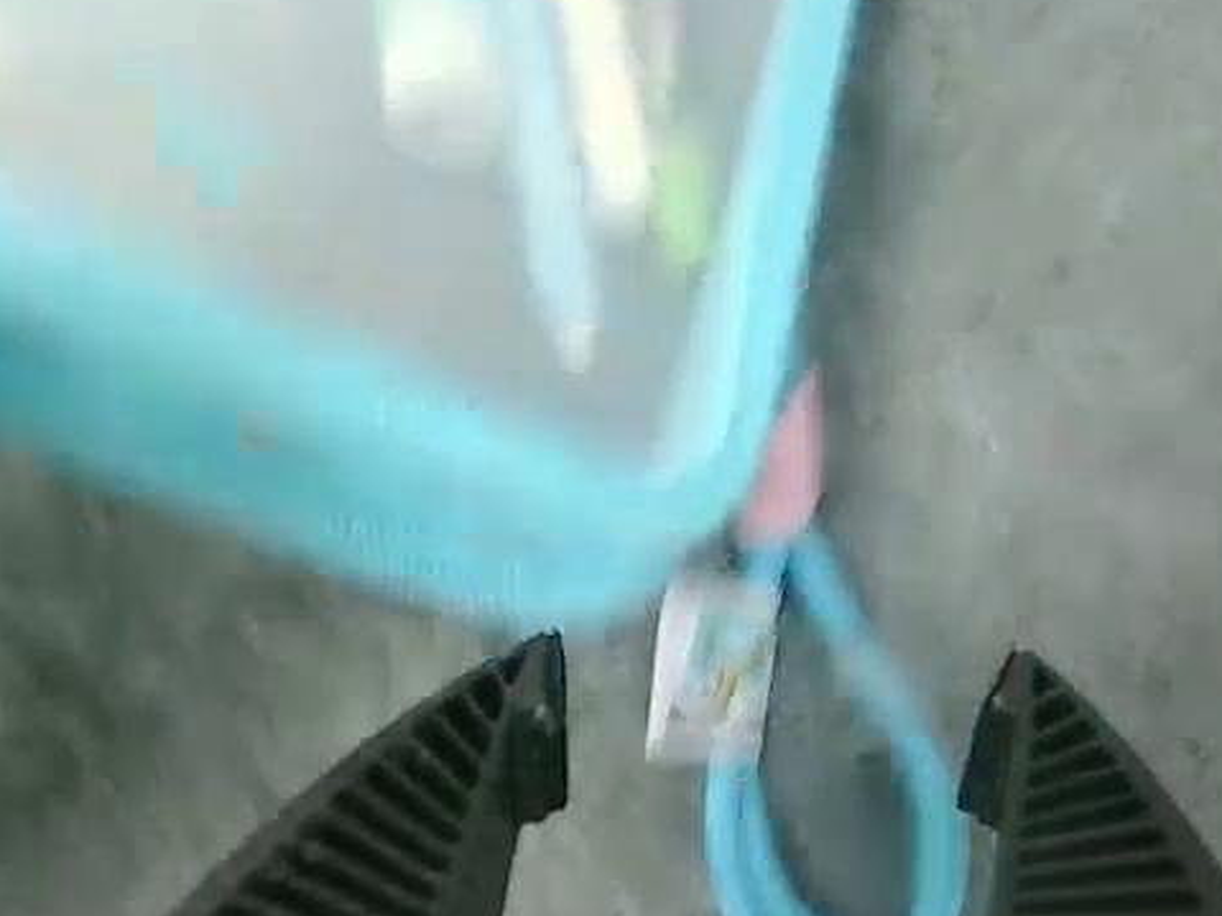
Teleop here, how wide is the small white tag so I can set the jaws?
2.2 cm
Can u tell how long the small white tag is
3.6 cm
